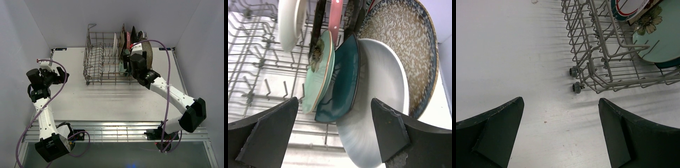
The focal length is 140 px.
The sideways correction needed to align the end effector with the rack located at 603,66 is 5 inches to the right.
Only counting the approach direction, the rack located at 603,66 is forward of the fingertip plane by 10 inches.
